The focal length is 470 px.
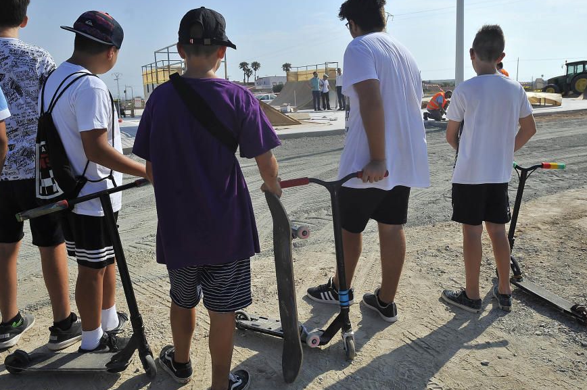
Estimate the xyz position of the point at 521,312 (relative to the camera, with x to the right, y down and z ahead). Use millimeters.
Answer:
(1645, 850, 3364)

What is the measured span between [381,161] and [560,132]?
1198 cm

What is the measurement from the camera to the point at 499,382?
8.60 ft

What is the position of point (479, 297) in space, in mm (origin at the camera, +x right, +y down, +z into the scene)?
(1360, 749, 3399)

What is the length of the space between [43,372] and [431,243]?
11.4ft

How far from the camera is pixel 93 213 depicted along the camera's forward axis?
102 inches

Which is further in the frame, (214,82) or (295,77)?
(295,77)

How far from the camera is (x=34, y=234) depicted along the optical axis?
284 cm

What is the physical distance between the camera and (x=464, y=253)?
336cm

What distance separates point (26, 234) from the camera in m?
5.35

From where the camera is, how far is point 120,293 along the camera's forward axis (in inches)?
149

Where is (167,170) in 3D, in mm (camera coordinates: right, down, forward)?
(-582, -113, 2159)

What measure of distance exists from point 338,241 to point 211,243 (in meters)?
0.89

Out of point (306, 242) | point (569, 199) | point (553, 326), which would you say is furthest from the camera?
point (569, 199)

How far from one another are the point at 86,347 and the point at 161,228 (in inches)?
46.1

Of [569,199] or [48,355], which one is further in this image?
[569,199]

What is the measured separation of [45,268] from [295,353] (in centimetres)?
165

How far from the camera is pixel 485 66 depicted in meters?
3.20

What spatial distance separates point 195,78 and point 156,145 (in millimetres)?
357

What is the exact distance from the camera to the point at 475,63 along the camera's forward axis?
3.25 m

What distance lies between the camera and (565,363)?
2.75 metres

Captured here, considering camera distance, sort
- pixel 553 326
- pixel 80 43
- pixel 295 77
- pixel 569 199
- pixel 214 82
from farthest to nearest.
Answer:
pixel 295 77 > pixel 569 199 > pixel 553 326 > pixel 80 43 > pixel 214 82

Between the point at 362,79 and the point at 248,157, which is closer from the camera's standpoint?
the point at 248,157
